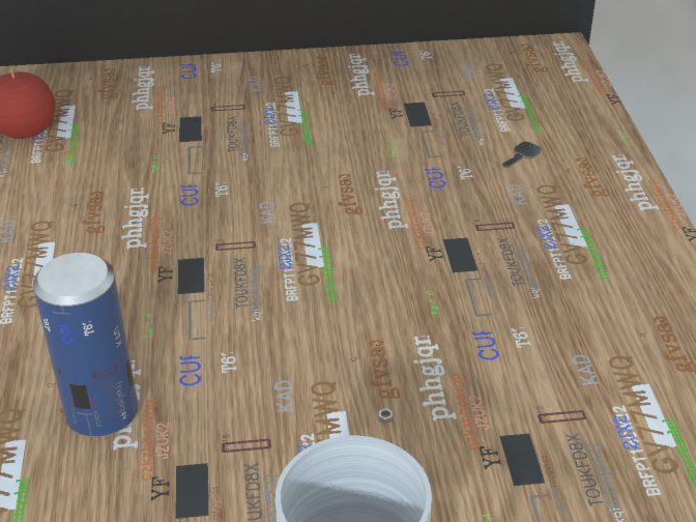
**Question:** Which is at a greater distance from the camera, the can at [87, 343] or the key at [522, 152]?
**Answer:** key

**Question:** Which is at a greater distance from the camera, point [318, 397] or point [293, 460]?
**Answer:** point [318, 397]

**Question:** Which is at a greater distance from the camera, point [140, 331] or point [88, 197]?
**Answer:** point [88, 197]

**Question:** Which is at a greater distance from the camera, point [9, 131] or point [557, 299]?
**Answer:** point [9, 131]

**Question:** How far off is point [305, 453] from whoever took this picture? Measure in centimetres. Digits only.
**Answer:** 65.3

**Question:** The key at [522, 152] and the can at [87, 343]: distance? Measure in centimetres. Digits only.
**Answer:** 50.6

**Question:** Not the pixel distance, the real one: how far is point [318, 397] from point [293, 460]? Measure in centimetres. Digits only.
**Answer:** 18.5

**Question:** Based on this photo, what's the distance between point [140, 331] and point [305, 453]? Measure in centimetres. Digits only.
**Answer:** 28.1

